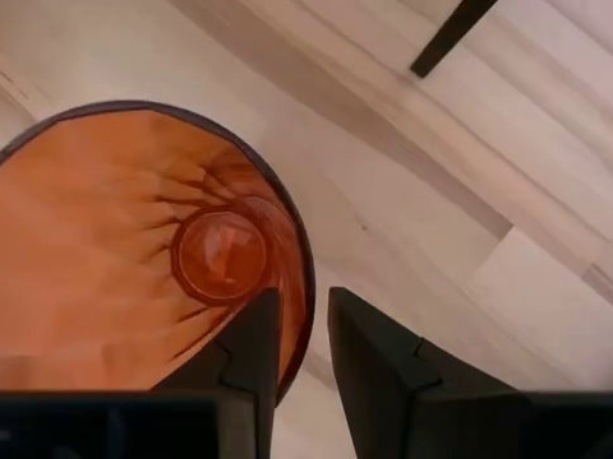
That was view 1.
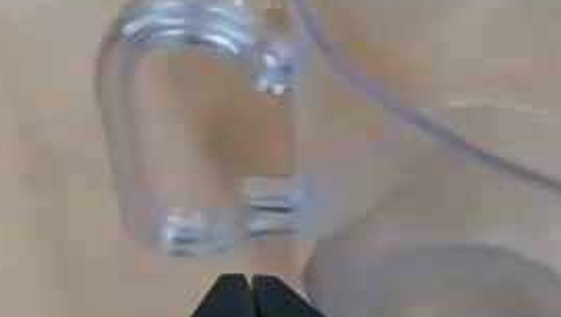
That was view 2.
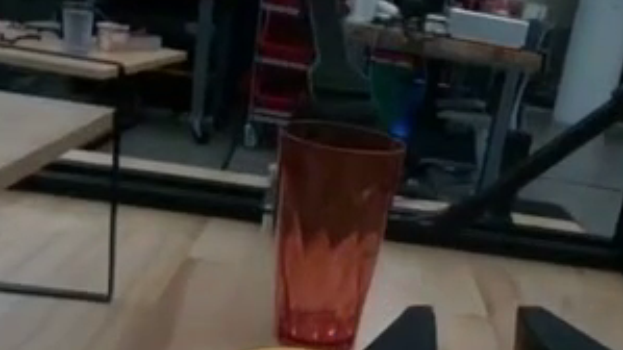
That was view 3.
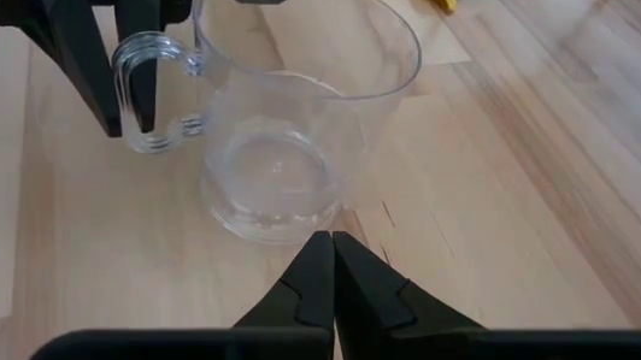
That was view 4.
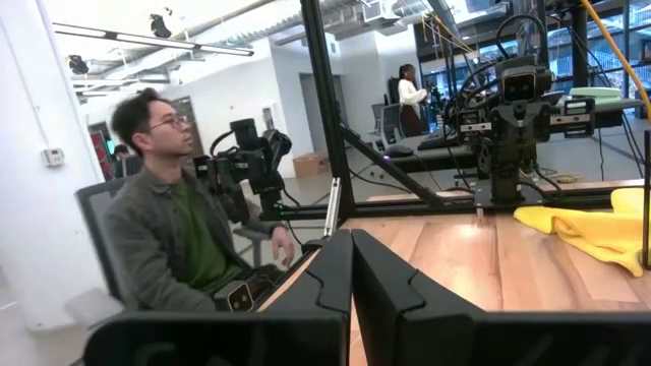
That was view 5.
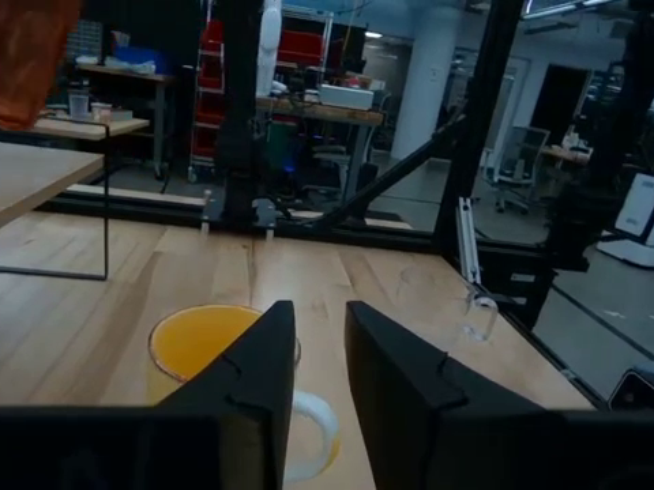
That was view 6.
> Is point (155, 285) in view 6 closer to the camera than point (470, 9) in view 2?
nope
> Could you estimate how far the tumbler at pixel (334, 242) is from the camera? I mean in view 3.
48.1 cm
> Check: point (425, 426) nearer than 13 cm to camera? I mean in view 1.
yep
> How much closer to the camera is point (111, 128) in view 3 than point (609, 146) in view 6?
22.9 cm
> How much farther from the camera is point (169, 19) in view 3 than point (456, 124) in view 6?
312.6 cm
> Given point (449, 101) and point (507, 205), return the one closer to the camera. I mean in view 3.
point (507, 205)
